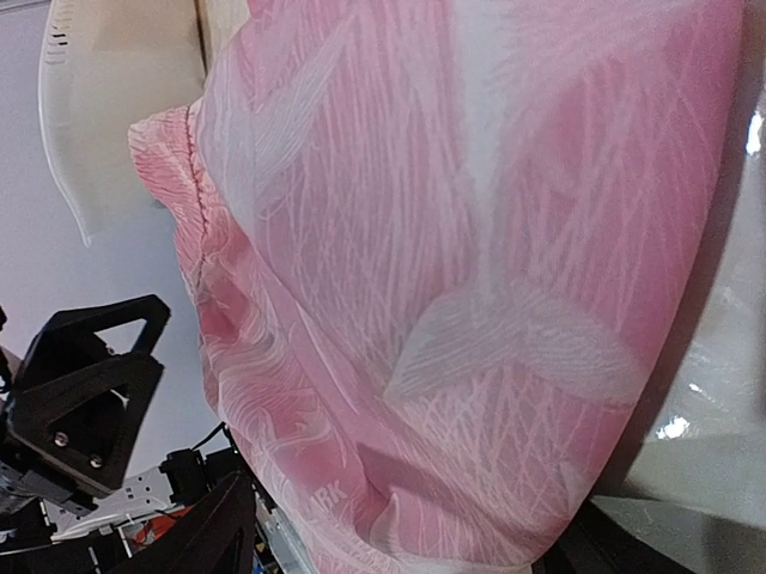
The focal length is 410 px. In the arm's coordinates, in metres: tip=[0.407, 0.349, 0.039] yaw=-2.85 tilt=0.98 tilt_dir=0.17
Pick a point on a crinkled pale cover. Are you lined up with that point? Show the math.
Crinkled pale cover: pixel (437, 202)
Spot straight below the gripper: (397, 492)
Error right in the image: about 0.019 m
Error up in the image: about 0.073 m
Image right, in the arm's axes = (cos(yaw), sin(yaw)) = (cos(-2.85), sin(-2.85)) = (-0.958, -0.287)
Image up, in the arm's axes = (-sin(yaw), cos(yaw)) = (0.287, -0.958)
Move = error right * image right + error up * image up = 0.019 * (-0.958, -0.287) + 0.073 * (0.287, -0.958) = (0.003, -0.075) m
New position = tip + move = (0.407, 0.349) + (0.003, -0.075) = (0.410, 0.274) m
Length of the move = sqrt(0.003^2 + (-0.075)^2) = 0.075 m
Lined up (within 0.02 m)? 0.075 >= 0.02, so no
